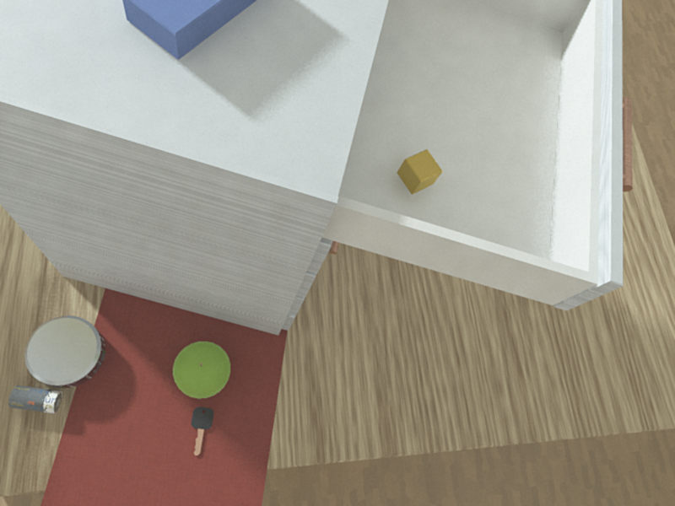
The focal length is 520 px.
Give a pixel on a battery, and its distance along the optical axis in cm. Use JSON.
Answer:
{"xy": [35, 399], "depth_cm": 61.0}

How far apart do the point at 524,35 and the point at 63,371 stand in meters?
0.651

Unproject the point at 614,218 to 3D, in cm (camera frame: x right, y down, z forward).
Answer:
(21.7, -2.7, 40.6)

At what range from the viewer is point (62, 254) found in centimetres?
60.1

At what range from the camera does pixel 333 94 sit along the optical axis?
38.6cm

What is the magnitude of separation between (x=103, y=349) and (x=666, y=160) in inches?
86.13

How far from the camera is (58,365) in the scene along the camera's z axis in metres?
0.619

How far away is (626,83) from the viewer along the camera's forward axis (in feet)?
7.145

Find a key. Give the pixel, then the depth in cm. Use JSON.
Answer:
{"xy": [201, 424], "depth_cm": 65.6}

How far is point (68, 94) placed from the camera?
0.342 metres

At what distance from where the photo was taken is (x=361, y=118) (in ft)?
1.569

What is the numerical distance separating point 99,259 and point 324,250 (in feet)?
0.963

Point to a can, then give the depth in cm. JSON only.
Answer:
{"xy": [65, 352], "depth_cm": 62.6}

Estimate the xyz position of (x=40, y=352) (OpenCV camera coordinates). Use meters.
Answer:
(-0.355, 0.119, 0.620)

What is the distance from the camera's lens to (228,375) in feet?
2.129

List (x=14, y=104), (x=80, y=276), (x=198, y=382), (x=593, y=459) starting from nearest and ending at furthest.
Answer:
1. (x=14, y=104)
2. (x=198, y=382)
3. (x=80, y=276)
4. (x=593, y=459)

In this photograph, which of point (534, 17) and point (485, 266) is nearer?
point (485, 266)

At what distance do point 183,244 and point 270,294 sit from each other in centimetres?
11.9

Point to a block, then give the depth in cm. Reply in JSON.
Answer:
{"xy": [419, 171], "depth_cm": 43.9}

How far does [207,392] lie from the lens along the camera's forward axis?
63.1cm

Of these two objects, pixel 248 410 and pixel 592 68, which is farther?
pixel 248 410
